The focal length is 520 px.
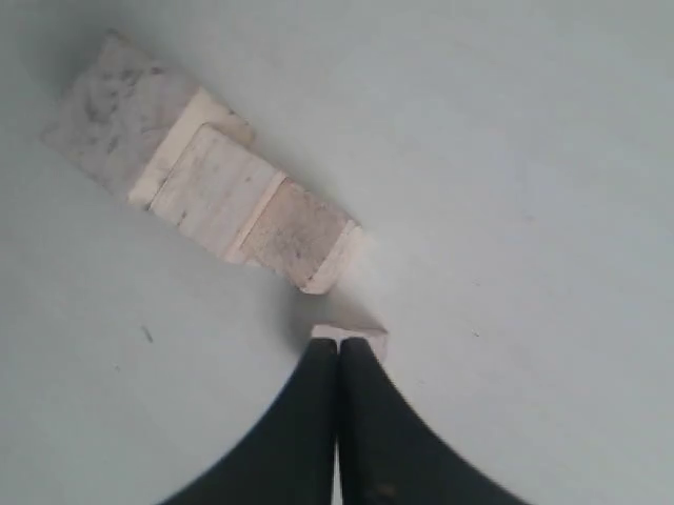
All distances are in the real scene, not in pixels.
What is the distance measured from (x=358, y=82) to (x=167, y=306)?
206 millimetres

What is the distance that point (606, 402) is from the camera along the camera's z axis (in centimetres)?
29.3

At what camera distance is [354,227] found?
0.30 metres

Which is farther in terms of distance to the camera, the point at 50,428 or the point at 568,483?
the point at 50,428

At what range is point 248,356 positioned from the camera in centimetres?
35.0

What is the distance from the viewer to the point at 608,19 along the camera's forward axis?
0.32m

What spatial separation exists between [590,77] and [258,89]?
216 millimetres

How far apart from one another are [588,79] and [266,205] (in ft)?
0.68

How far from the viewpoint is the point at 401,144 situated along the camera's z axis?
340 millimetres

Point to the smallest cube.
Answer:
(364, 336)

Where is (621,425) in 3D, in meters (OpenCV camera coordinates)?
(0.158, 0.107, 0.289)

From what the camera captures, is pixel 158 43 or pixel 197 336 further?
pixel 158 43

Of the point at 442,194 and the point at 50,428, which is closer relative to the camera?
the point at 442,194

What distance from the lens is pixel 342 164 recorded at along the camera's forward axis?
1.143 ft

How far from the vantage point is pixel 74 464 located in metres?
0.37

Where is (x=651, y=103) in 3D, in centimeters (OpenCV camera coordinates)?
(18.4, -7.5, 30.5)

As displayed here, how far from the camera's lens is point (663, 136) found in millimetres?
301

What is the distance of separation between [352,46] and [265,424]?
319 mm
